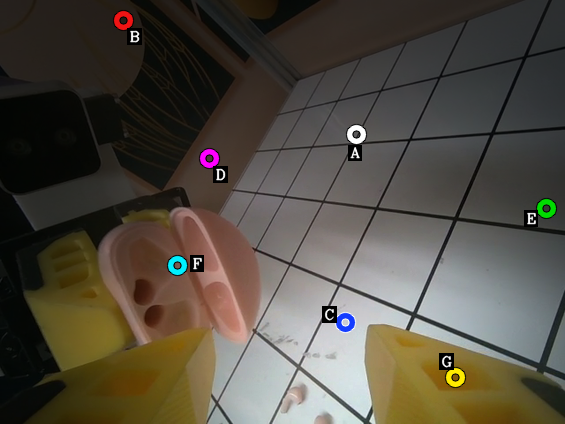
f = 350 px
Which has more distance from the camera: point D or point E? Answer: Point D
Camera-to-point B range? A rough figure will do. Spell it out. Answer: Sixty-seven centimetres
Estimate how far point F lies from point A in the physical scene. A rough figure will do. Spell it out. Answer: Forty-five centimetres
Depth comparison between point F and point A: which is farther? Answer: Point A
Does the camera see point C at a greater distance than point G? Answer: Yes
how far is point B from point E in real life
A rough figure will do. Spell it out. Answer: Seventy-five centimetres
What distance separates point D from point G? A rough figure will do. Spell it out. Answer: Seventy-six centimetres
